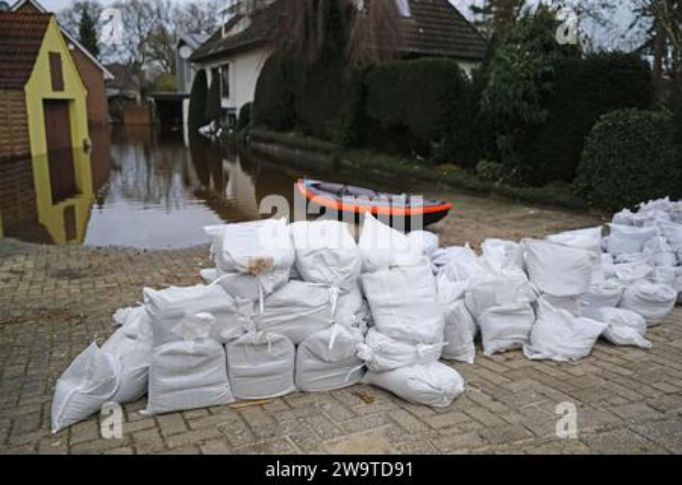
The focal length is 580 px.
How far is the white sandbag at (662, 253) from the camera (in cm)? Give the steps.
Opposite edges: (642, 254), (675, 254)
Actual size ≈ 31.0 cm
Size in pixels = 675 - 642 = 33 px
Depth = focal length × actual size / size in pixels = 580 × 31.0 / 33 = 544.8 cm
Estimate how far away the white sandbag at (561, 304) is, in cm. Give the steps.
Opposite edges: (540, 296), (581, 299)
Actual size ≈ 29.6 cm
Size in pixels = √((581 - 540)² + (299 - 296)²) = 41 px
Depth = focal length × actual size / size in pixels = 580 × 29.6 / 41 = 418.7 cm
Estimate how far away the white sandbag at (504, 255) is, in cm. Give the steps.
Opposite edges: (480, 254), (523, 253)
Actual size ≈ 34.0 cm
Size in pixels = √((523 - 480)² + (254 - 253)²) = 43 px
Depth = focal length × actual size / size in pixels = 580 × 34.0 / 43 = 458.6 cm
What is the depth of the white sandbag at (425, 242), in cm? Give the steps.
Opposite edges: (410, 231), (432, 254)
Actual size ≈ 30.6 cm
Size in pixels = √((432 - 410)² + (254 - 231)²) = 32 px
Depth = focal length × actual size / size in pixels = 580 × 30.6 / 32 = 554.6 cm
